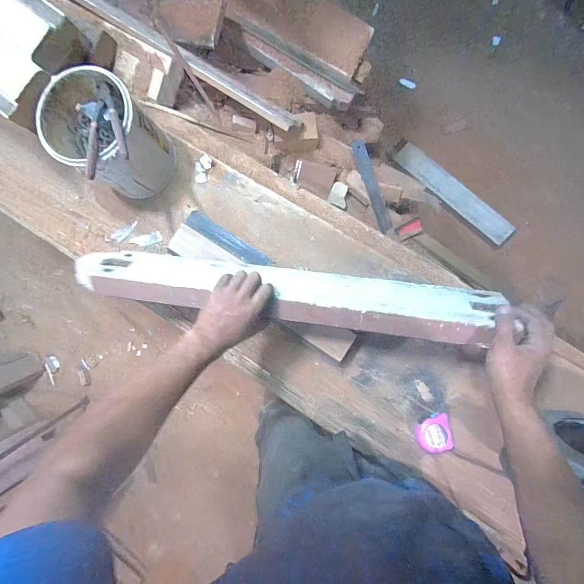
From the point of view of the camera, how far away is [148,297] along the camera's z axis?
0.578 meters

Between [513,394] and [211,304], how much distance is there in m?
0.436

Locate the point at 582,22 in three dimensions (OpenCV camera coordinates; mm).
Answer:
(1237, -1150, 1431)

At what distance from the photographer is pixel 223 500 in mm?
1351

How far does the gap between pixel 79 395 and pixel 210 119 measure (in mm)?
1232

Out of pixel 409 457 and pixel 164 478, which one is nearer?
pixel 409 457

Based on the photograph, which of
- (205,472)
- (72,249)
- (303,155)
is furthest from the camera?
(205,472)

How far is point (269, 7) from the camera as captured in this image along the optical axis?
83.0 centimetres

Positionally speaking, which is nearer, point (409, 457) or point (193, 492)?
point (409, 457)

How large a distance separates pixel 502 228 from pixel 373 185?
0.846 m

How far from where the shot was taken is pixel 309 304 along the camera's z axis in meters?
0.529

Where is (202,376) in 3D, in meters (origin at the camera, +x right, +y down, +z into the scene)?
(-0.364, 0.346, 1.351)

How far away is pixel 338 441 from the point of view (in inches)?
22.62

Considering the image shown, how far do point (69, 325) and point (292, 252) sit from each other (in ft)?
3.987

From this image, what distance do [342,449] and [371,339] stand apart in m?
0.226

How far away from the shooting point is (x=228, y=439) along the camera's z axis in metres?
1.350

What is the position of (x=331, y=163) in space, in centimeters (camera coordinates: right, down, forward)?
(10.9, -35.6, 92.1)

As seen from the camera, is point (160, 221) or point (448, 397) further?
point (160, 221)

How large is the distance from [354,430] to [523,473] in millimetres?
327

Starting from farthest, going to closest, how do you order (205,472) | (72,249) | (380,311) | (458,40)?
1. (458,40)
2. (205,472)
3. (72,249)
4. (380,311)

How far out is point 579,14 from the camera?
1.429m

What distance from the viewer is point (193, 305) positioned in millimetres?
574

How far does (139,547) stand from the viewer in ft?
4.420
